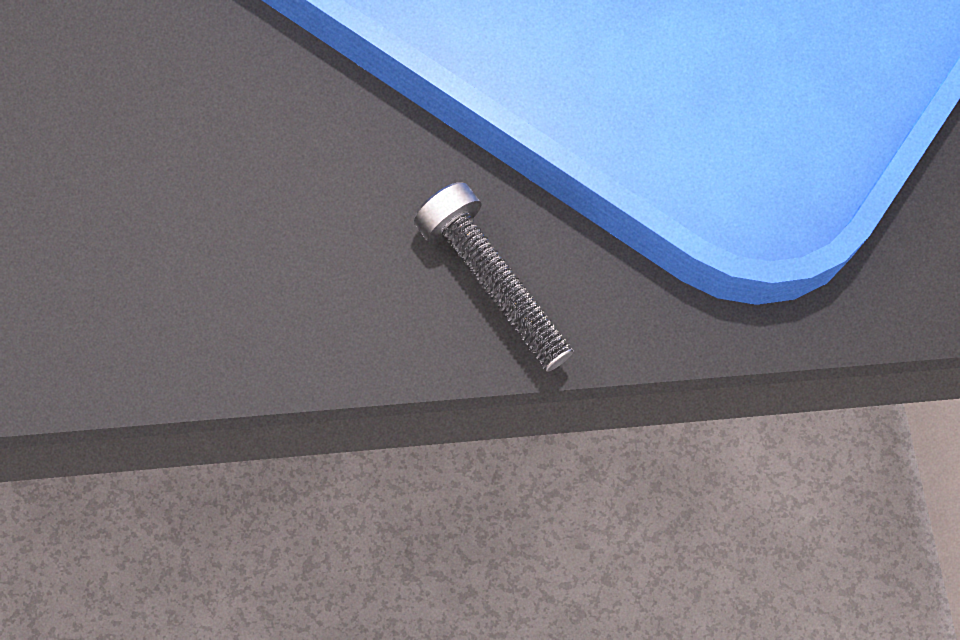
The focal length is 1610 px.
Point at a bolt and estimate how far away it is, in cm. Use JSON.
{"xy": [489, 269], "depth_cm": 36.1}
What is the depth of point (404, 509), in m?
0.970
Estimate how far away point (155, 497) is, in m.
0.956
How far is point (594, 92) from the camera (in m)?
0.389
